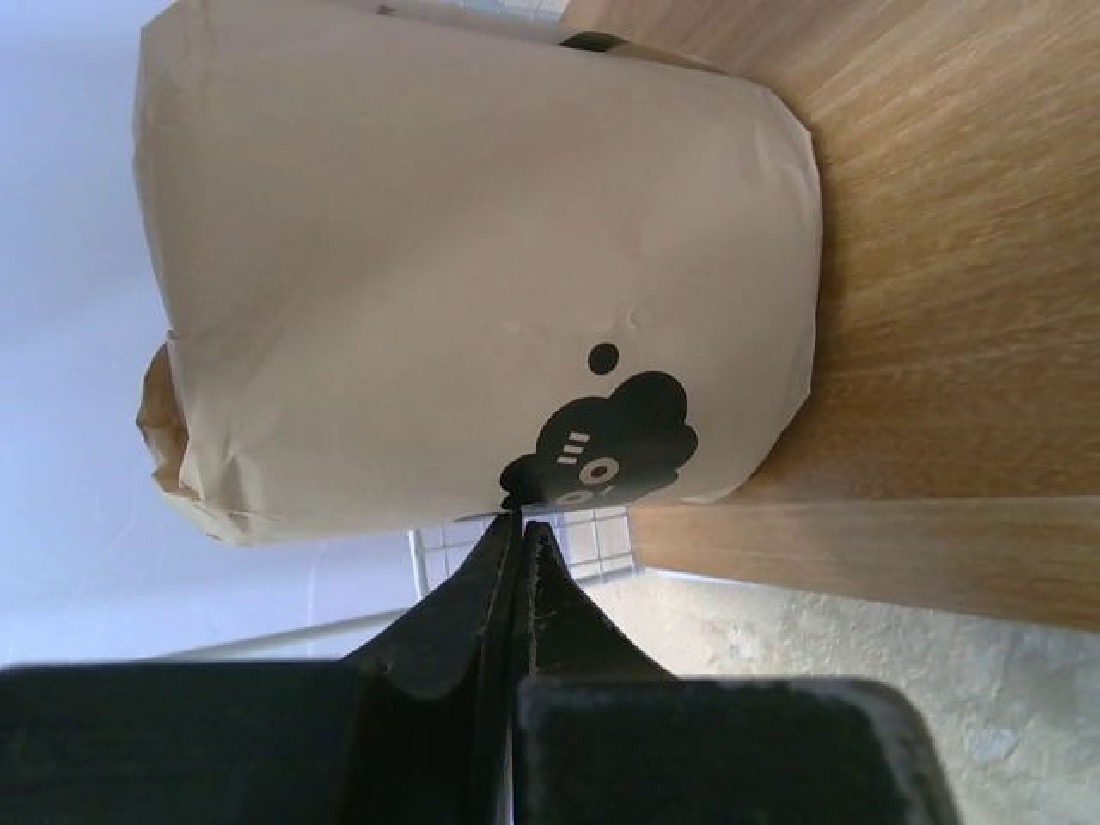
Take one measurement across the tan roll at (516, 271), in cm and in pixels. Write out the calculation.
True span ≈ 11.2 cm
Endpoints: (155, 271), (817, 271)
Span in pixels = 817 − 155 = 662 px
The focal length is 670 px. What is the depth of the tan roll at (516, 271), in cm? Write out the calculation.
Distance = focal length × true span ÷ span in pixels = 670 × 11.2 ÷ 662 = 11.3 cm
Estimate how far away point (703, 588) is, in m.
0.211
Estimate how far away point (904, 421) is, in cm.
12.1
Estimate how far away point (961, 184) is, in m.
0.106
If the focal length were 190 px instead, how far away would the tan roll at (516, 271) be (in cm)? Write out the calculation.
Distance = focal length × true span ÷ span in pixels = 190 × 11.2 ÷ 662 = 3.2 cm
